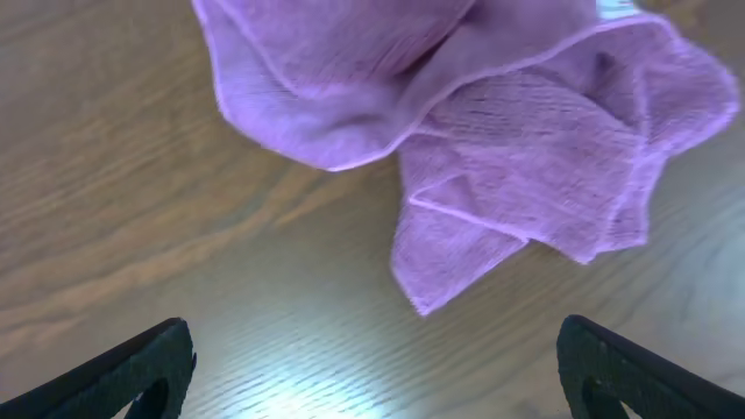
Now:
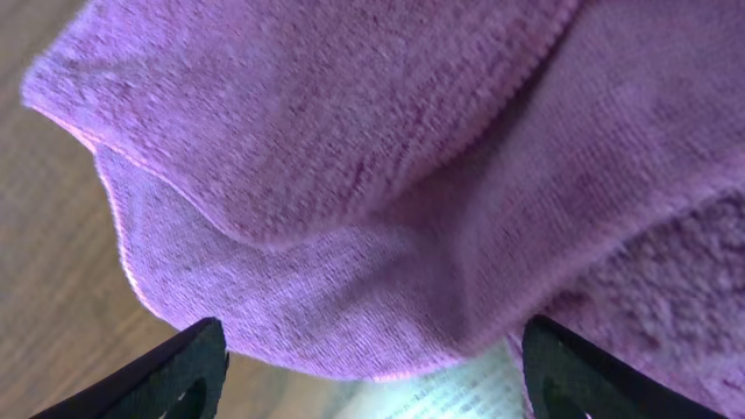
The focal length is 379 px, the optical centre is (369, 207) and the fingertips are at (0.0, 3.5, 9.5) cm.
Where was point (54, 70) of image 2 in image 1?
out of view
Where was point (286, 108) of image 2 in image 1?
[329, 33]
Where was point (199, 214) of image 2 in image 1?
[269, 70]
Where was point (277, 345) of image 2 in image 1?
[290, 144]
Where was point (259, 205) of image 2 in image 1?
[304, 72]
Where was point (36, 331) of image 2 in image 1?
[122, 118]
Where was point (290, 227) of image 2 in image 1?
[317, 85]
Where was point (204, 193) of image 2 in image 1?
[275, 59]
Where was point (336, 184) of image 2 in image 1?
[346, 69]
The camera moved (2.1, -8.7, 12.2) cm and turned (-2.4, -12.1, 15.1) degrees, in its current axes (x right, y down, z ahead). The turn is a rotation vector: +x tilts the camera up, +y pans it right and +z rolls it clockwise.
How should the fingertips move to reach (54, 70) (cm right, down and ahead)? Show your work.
Same point in image 1: out of view, so can't triangulate
Depth ≈ 12.0 cm
Right of the camera = (x - centre x) * depth / focal length = (54 - 369) * 12.0 / 379 = -10.0 cm
Down from the camera = (y - centre y) * depth / focal length = (70 - 207) * 12.0 / 379 = -4.3 cm
From the fingertips = (right, down, depth) - fingertips = (-10.0, -4.3, 12.0) - (0.0, 3.5, 9.5) = (-10.0, -7.8, 2.5) cm
Is that point where the fingertips would close? no
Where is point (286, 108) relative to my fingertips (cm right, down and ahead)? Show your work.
Same point in image 1: (329, 33)
Lens distortion: small
With the camera's turn undone = (329, 33) rotated by (2.4, 12.1, -15.1) degrees = (362, 22)
Parallax in y = 22 - 108 = -86 px
Pixels from centre = 22 - 207 = -185 px
Depth = (focal length * move down - pixels from centre * move ahead) / parallax = (379 * (-8.7) - (-185) * 12.2) / (-86) = (-3297.3 - (-2257)) / (-86) = -1040.3 / (-86) = 12.1 cm
Right of the camera = (x - centre x) * depth / focal length = (286 - 369) * 12.1 / 379 = -2.6 cm
Down from the camera = (y - centre y) * depth / focal length = (108 - 207) * 12.1 / 379 = -3.2 cm
From the fingertips = (right, down, depth) - fingertips = (-2.6, -3.2, 12.1) - (0.0, 3.5, 9.5) = (-2.6, -6.7, 2.6) cm
Is that point where the fingertips would close? no
